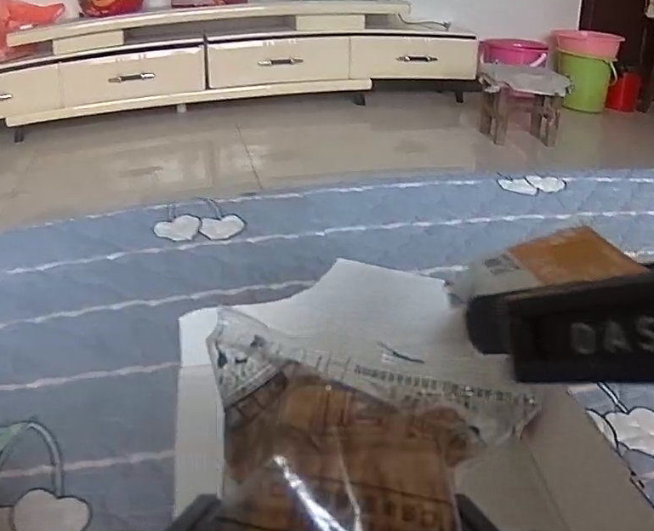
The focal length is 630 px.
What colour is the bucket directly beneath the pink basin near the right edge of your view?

It is bright green.

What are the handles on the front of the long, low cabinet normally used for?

They are used for pulling the drawers open and pushing them closed.

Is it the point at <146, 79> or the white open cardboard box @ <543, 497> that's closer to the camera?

That's the white open cardboard box @ <543, 497>.

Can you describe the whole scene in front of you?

I'm looking over a quilted cover with heart patterns, where an open white box holds a clear plastic packet with something brown inside. Beyond it is a shiny tiled floor with a long, low cabinet against the wall. A small stool and some colourful buckets stand to the right.

